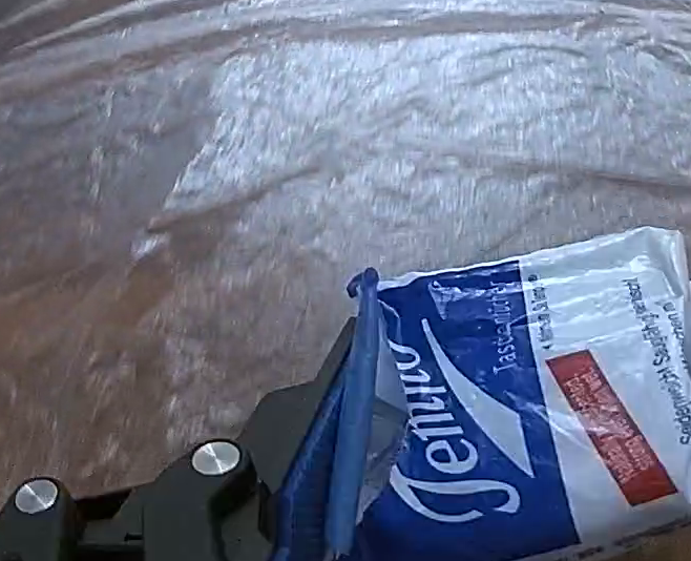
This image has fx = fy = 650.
Query: Find the table. Give the pixel, then the depth in m. Don't guess: give "missing" if it isn't shown.
Result: (437, 84), 0.204 m
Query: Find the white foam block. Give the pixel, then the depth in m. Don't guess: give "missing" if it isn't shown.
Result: missing
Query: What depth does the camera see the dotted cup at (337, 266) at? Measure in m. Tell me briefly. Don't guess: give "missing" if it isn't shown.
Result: missing
Query: Could you check if pixel (414, 364) is closer to the camera than 0.2 m?
Result: Yep.
Query: Estimate, in the real 3D scene, the distance from pixel (358, 346) to pixel (188, 255). Measure in m. Tell me briefly.
Result: That's roughly 0.092 m.
